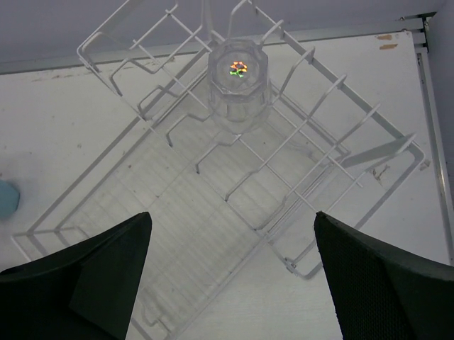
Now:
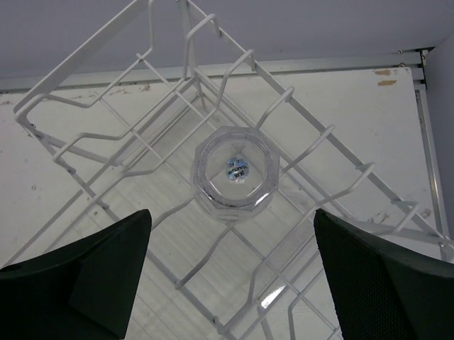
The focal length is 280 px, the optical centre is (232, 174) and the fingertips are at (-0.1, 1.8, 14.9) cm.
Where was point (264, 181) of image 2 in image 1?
[259, 78]
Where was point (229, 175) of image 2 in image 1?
[233, 73]
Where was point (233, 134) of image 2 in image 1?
[235, 47]
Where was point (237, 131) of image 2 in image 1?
[240, 43]
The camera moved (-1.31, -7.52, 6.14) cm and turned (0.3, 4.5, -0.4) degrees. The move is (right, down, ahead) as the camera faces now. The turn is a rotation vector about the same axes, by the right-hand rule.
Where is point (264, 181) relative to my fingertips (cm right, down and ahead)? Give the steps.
Match in image 1: (259, 78)
Lens distortion: small
Without the rotation = (259, 78) rotated by (-0.3, -4.5, 0.4) degrees = (238, 80)
Parallax in y = 80 - 181 = -101 px
Pixels from centre = 80 - 174 = -94 px
Depth = (focal length · move down - pixels from centre · move ahead) / parallax = (280 · (-7.52) - (-94) · 6.14) / (-101) = (-2105.6 - (-577.16)) / (-101) = -1528.44 / (-101) = 15.1 cm
Right of the camera = (x - centre x) · depth / focal length = (264 - 232) · 15.1 / 280 = 1.7 cm
Down from the camera = (y - centre y) · depth / focal length = (181 - 174) · 15.1 / 280 = 0.4 cm
Offset = (right, down, depth) - fingertips = (1.7, 0.4, 15.1) - (-0.1, 1.8, 14.9) = (1.8, -1.4, 0.2) cm
Between the fingers? maybe
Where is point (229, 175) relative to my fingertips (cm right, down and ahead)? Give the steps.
Match in image 1: (233, 73)
Lens distortion: small
Without the rotation = (233, 73) rotated by (-0.3, -4.5, 0.4) degrees = (212, 74)
Parallax in y = 74 - 175 = -101 px
Pixels from centre = 74 - 174 = -100 px
Depth = (focal length · move down - pixels from centre · move ahead) / parallax = (280 · (-7.52) - (-100) · 6.14) / (-101) = (-2105.6 - (-614)) / (-101) = -1491.6 / (-101) = 14.8 cm
Right of the camera = (x - centre x) · depth / focal length = (229 - 232) · 14.8 / 280 = -0.2 cm
Down from the camera = (y - centre y) · depth / focal length = (175 - 174) · 14.8 / 280 = 0.1 cm
Offset = (right, down, depth) - fingertips = (-0.2, 0.1, 14.8) - (-0.1, 1.8, 14.9) = (-0.1, -1.7, -0.1) cm
Between the fingers? maybe
